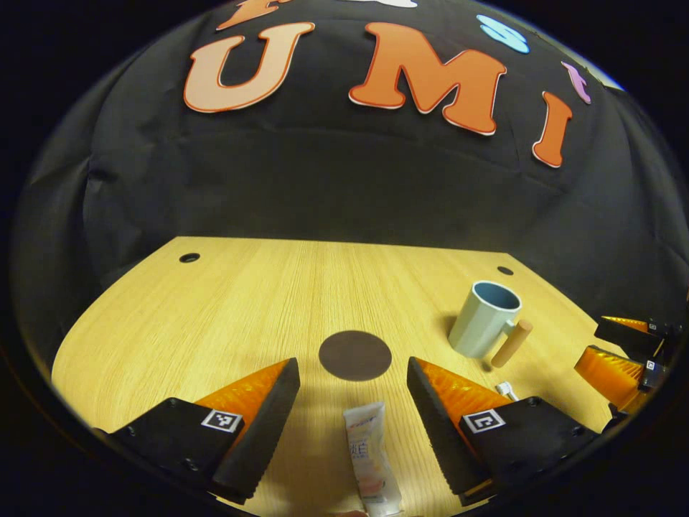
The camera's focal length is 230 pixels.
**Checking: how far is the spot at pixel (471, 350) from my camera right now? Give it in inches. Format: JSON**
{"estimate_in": 8.7}

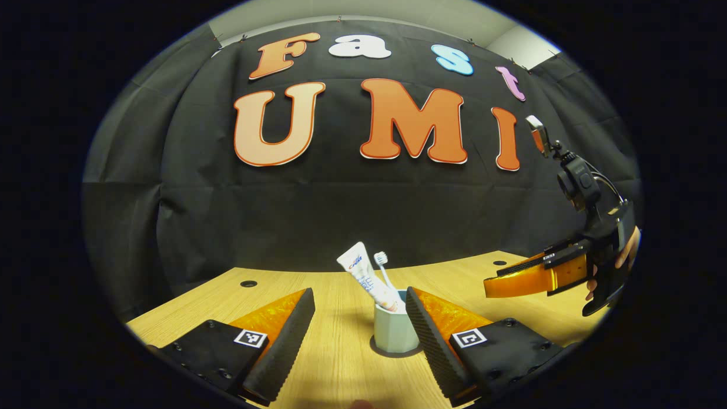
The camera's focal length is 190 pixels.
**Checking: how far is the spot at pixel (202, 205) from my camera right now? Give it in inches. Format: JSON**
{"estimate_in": 18.2}

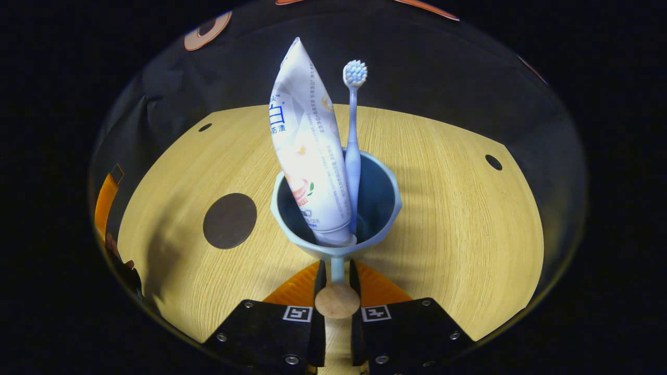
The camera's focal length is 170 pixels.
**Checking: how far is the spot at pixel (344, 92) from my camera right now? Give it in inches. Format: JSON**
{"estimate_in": 15.6}

